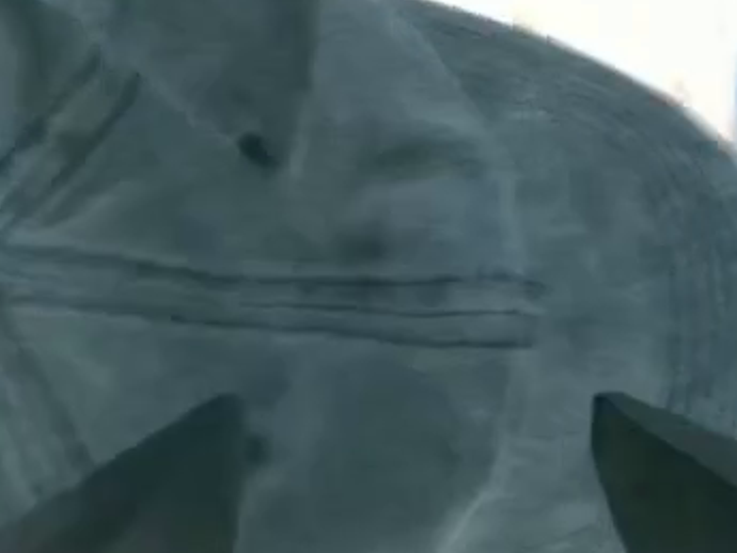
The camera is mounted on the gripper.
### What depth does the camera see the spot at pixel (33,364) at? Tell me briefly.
Roughly 118 mm from the viewpoint.

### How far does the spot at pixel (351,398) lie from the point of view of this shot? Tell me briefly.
Approximately 108 mm.

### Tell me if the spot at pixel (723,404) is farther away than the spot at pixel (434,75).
yep

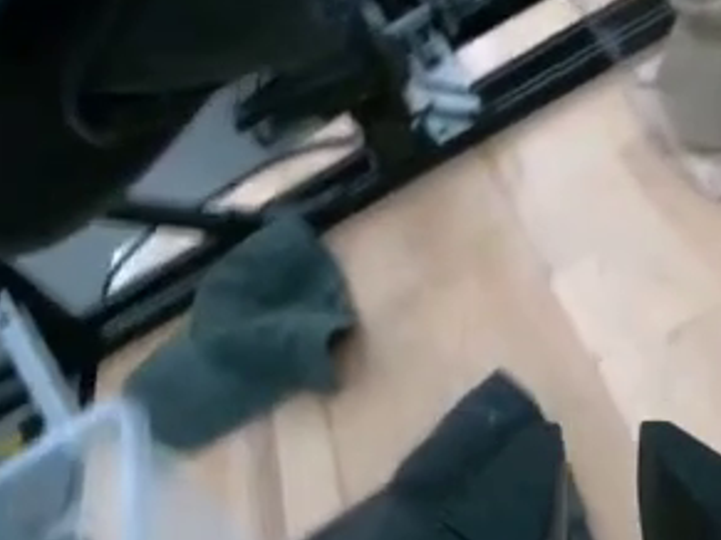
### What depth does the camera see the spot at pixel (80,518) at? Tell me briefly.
Roughly 512 mm from the viewpoint.

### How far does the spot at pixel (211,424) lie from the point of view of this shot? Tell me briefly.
Approximately 657 mm.

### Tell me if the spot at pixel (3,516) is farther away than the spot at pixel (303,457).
nope

